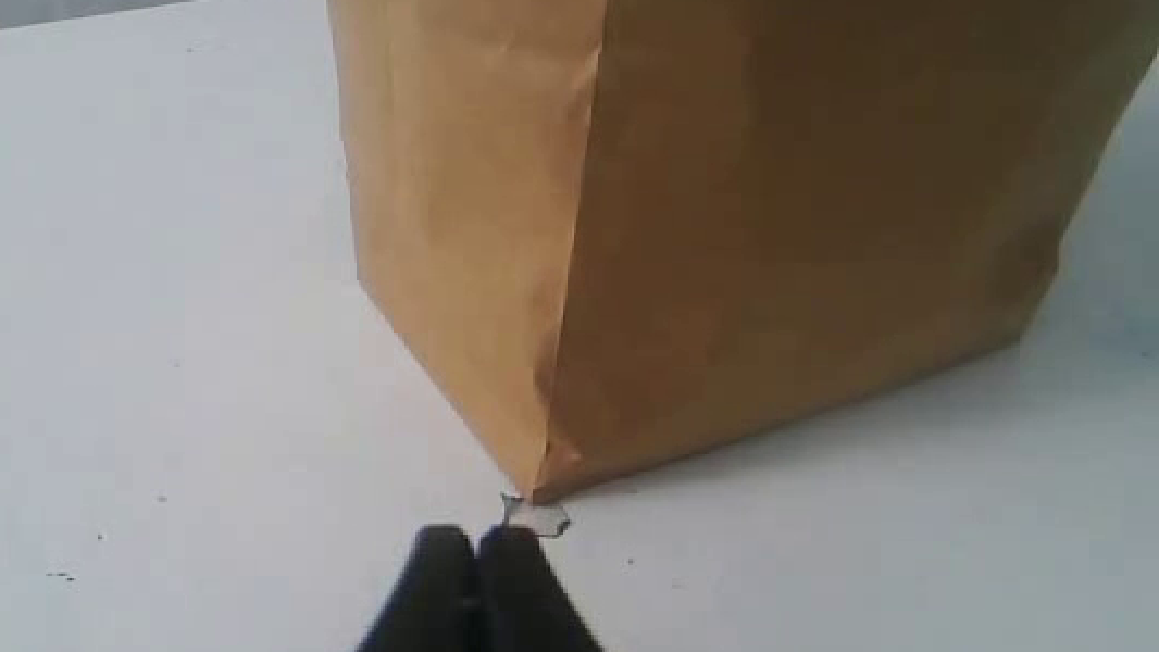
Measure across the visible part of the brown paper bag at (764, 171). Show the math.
True size: about 22.9 cm
Endpoints: (351, 171), (1092, 171)
Size in the image = 1092 - 351 = 741 px
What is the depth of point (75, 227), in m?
0.470
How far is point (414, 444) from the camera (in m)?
0.343
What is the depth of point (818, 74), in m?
0.255
